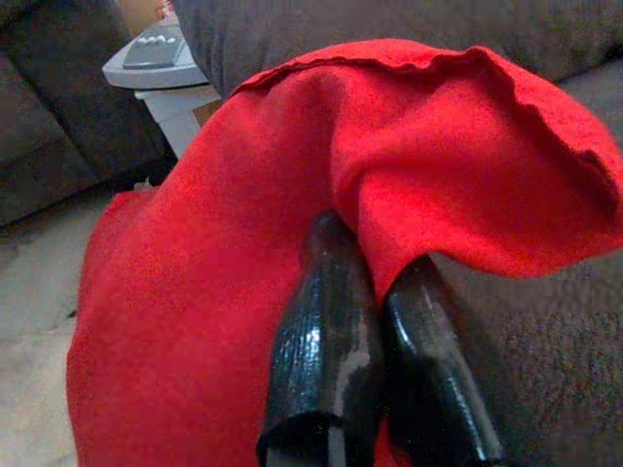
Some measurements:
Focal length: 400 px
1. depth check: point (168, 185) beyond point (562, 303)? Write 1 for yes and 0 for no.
0
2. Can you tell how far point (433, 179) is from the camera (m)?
~0.073m
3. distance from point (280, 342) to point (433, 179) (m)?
~0.041m
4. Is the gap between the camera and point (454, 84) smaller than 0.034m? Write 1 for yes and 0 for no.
0
